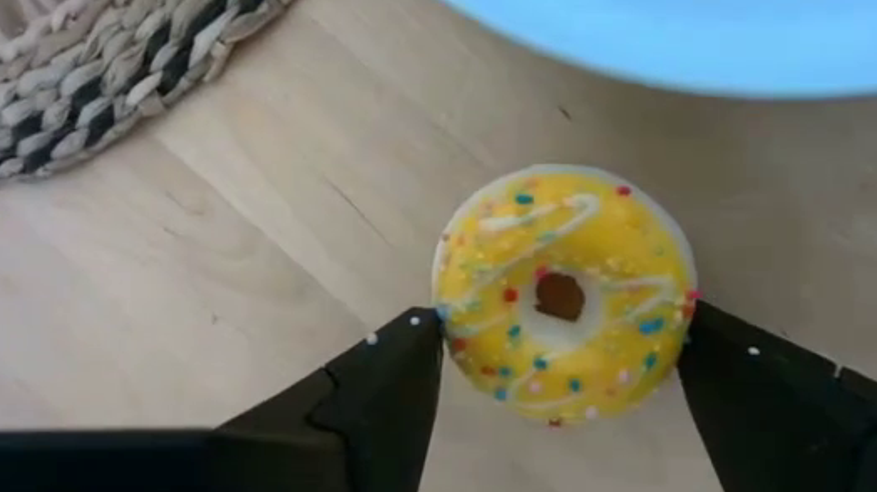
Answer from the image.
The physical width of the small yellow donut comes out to 0.045 meters.
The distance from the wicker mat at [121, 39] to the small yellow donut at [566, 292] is 0.107 meters.
